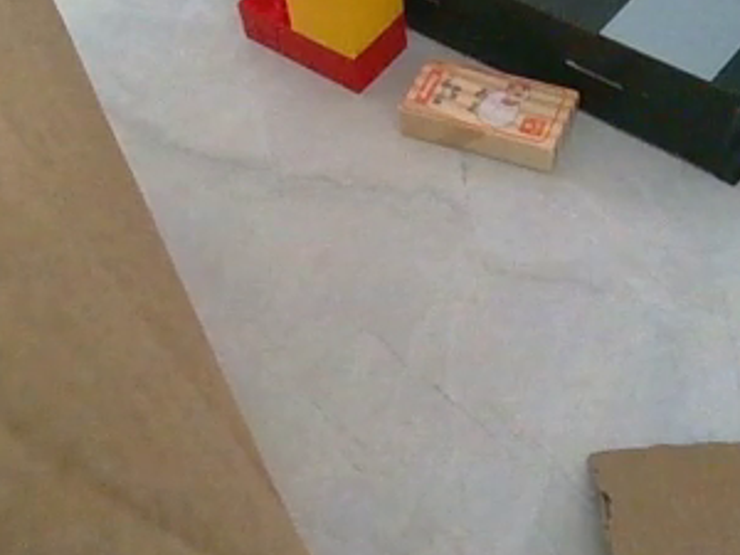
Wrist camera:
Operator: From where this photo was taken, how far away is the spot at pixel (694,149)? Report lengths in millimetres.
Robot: 346 millimetres.
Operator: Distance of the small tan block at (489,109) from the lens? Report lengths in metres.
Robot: 0.359 metres.
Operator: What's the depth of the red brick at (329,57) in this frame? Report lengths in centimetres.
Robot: 38.4 centimetres.
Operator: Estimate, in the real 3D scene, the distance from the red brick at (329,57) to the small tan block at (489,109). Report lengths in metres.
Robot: 0.069 metres.
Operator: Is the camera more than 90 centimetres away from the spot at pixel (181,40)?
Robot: No.
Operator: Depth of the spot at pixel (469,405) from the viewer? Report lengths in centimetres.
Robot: 31.2 centimetres.
